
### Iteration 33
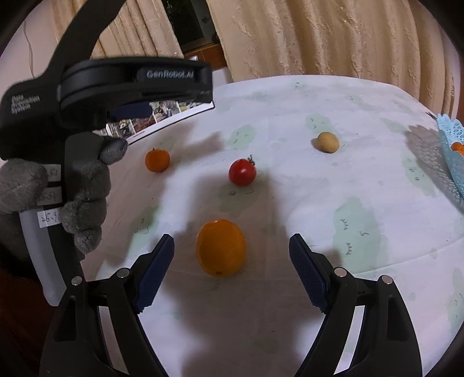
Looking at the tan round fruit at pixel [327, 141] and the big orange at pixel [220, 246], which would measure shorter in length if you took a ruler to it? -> The tan round fruit.
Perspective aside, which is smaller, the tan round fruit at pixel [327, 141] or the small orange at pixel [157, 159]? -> The tan round fruit.
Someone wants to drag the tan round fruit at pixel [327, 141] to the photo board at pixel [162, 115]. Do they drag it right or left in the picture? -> Left.

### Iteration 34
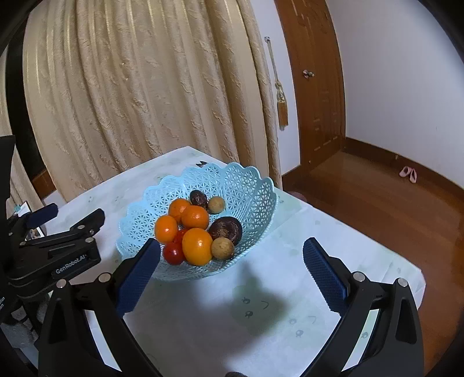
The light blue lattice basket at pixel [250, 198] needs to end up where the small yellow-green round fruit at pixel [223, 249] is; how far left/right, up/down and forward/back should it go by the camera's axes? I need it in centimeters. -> 4 cm to the left, 5 cm down, 8 cm back.
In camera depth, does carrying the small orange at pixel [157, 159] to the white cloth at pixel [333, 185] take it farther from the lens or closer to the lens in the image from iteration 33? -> Closer.
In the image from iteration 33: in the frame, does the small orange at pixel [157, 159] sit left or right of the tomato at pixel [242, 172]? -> Left.
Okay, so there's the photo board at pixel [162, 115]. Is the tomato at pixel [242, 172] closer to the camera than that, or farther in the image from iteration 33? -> Closer.
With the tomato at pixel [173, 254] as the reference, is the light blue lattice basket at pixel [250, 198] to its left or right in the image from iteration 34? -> Right.
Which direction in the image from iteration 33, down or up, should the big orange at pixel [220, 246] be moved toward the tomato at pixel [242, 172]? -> Up.
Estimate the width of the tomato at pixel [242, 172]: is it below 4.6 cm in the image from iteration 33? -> Yep.
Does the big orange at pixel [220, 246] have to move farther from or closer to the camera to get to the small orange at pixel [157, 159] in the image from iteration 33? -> Farther.
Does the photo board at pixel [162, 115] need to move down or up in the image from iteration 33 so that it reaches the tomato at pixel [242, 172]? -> Down.
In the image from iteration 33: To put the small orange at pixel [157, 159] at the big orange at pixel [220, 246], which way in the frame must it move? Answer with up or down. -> Down.
